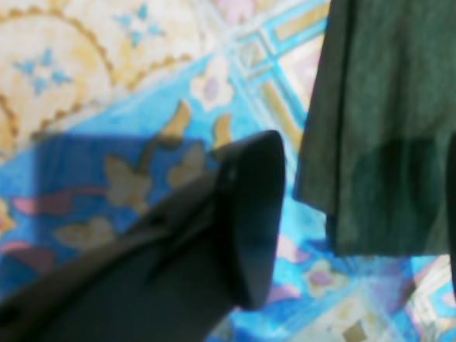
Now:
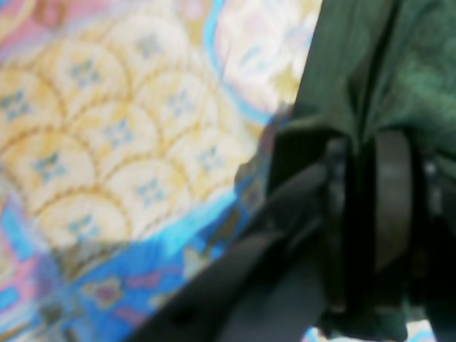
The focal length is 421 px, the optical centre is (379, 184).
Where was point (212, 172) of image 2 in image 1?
[144, 43]
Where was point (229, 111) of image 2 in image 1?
out of view
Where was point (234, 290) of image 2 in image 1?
on the gripper
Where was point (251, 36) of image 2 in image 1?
out of view
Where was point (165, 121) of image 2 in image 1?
out of view
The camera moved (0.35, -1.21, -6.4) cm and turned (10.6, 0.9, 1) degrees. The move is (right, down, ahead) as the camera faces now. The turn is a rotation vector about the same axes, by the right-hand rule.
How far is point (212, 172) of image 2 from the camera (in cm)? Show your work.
Same point in image 1: (144, 43)
Lens distortion: small
Without the rotation = (144, 43) rotated by (-10.6, -0.9, -1) degrees = (144, 129)
Disparity in x = 144 - 212 = -68 px
Pixels from centre = 144 - 379 = -235 px
Depth = (focal length * move right - pixels from centre * move ahead) / disparity = (421 * 0.35 - (-235) * (-6.4)) / (-68) = (147.35 - 1504) / (-68) = -1356.65 / (-68) = 20.0 cm
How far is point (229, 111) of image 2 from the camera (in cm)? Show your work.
Same point in image 1: out of view, so can't triangulate
Depth ≈ 19.6 cm
